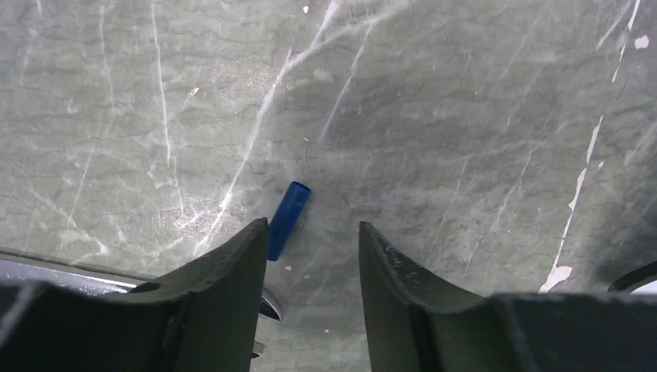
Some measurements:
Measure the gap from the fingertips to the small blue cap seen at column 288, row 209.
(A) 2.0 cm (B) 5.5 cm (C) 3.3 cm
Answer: (A)
